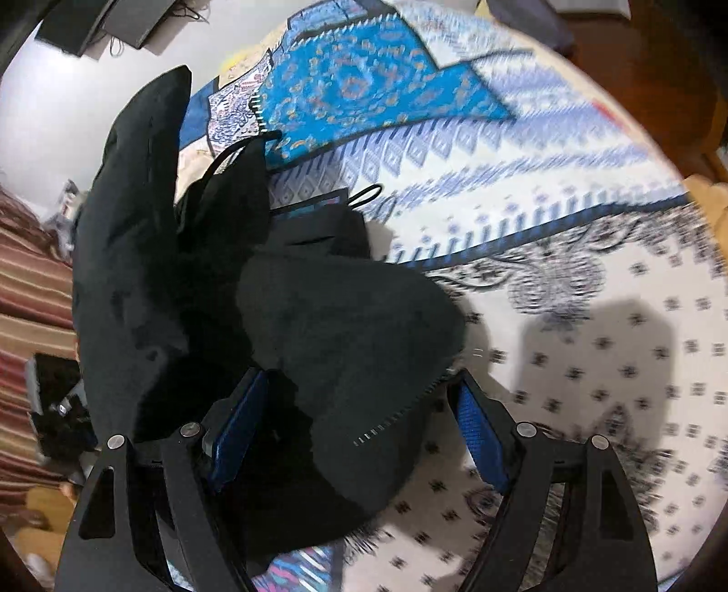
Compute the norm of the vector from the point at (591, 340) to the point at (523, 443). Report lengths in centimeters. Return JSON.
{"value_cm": 6.2}
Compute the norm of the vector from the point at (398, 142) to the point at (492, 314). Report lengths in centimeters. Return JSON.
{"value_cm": 13.1}
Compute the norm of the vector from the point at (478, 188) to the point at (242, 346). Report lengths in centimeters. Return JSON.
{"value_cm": 14.6}
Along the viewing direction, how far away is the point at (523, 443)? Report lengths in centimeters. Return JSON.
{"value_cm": 6.0}
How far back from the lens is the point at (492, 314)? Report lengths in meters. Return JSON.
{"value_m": 0.117}
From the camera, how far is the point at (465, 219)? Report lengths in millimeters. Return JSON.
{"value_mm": 135}
